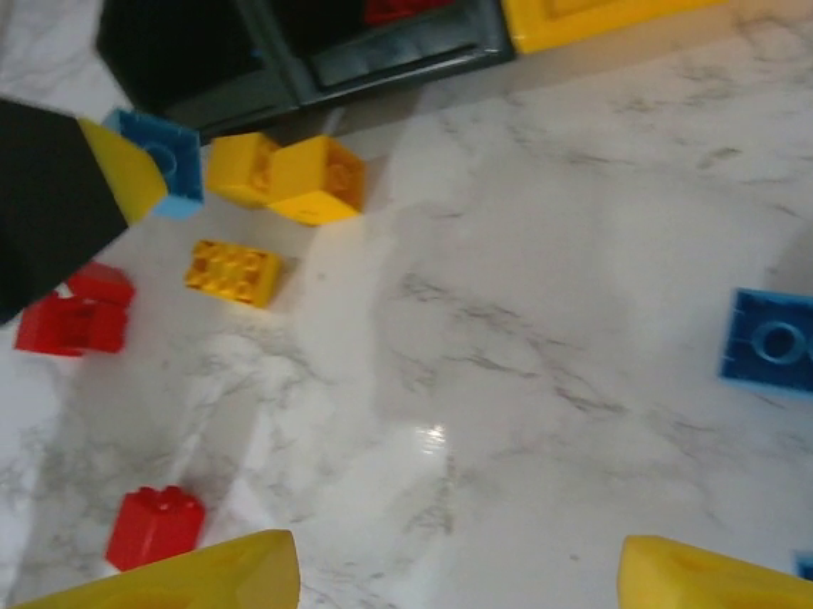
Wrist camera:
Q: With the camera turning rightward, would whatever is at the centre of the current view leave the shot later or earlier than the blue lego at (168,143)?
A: later
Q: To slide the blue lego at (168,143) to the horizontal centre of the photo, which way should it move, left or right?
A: right
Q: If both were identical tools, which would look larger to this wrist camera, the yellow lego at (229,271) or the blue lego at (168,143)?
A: the blue lego
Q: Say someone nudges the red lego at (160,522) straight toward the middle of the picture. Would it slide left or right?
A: right
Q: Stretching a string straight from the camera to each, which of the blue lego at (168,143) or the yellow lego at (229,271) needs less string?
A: the blue lego
